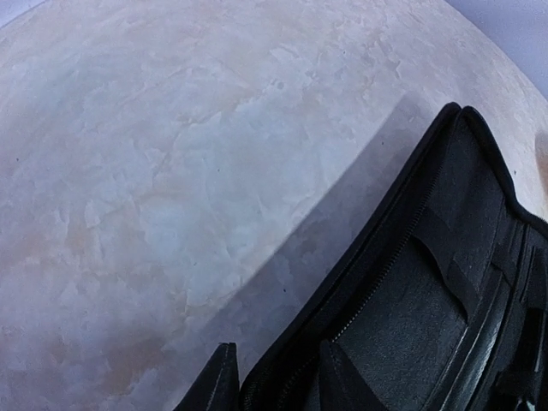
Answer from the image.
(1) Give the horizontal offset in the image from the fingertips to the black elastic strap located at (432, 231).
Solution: 0.083 metres right
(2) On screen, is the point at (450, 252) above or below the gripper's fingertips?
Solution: above
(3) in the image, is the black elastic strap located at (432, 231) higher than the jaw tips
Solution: yes
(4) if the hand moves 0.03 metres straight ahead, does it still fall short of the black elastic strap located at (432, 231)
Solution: yes
